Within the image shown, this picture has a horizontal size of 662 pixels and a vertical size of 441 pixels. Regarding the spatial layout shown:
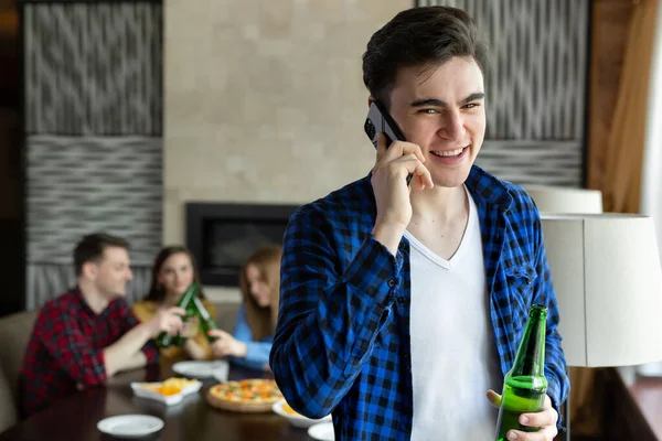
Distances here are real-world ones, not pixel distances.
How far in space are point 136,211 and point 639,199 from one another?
3.32 m

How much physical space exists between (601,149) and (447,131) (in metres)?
3.80

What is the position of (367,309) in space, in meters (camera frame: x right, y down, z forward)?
(0.05, 0.11, 1.00)

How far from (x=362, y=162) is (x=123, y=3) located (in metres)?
2.01

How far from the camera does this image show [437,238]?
1189mm

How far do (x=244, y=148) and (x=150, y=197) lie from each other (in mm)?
903

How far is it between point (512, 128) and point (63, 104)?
3.06m

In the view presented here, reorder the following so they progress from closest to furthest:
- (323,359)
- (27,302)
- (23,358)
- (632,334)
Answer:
(323,359) < (632,334) < (23,358) < (27,302)

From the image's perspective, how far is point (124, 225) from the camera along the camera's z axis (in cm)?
543

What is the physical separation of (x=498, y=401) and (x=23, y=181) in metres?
5.02

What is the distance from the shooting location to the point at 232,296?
5066mm

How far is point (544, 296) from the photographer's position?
1288 mm

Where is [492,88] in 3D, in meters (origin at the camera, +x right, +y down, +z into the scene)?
(0.98, -0.80, 4.73)

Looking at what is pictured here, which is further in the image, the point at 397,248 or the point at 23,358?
the point at 23,358

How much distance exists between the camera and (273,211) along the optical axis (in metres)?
4.95

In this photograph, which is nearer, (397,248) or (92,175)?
(397,248)

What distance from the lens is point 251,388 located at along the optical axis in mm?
2615

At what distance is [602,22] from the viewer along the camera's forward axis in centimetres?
454

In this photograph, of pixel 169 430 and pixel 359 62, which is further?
pixel 359 62

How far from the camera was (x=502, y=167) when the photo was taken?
475 cm

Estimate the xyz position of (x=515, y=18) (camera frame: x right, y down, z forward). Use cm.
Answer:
(111, -122, 468)

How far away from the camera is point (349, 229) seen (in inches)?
44.2

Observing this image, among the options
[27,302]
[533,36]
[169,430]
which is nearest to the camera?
[169,430]
